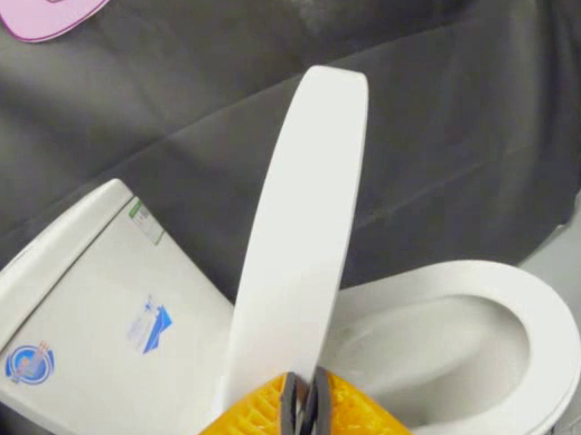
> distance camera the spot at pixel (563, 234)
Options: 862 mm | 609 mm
862 mm
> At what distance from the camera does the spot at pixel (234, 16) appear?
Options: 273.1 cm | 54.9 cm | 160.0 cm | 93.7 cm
54.9 cm
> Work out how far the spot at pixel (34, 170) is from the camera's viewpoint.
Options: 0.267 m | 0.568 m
0.568 m
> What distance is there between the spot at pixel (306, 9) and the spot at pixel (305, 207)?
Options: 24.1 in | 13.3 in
24.1 in
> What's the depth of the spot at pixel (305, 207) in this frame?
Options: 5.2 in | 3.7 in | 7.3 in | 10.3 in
5.2 in
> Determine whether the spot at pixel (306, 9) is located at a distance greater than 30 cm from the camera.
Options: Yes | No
Yes
